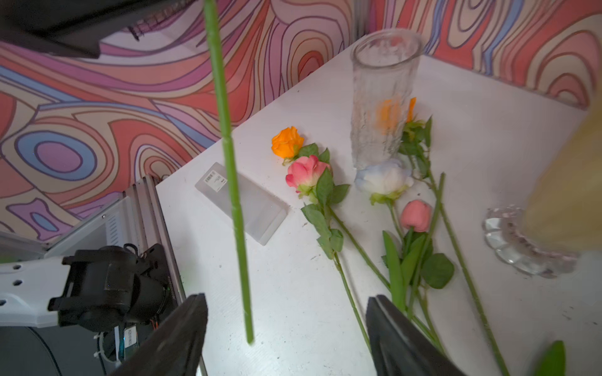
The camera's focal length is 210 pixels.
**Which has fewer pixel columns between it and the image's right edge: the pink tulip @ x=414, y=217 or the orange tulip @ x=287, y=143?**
the pink tulip

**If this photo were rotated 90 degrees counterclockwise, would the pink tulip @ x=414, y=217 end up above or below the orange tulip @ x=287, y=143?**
above

